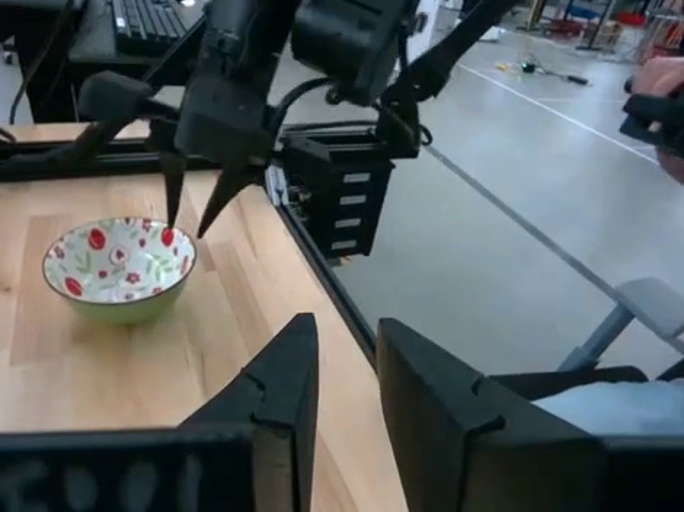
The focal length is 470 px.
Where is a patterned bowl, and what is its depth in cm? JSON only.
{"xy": [120, 262], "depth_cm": 43.3}
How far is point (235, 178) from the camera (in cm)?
35.5
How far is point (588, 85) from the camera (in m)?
4.33
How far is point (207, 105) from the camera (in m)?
0.32
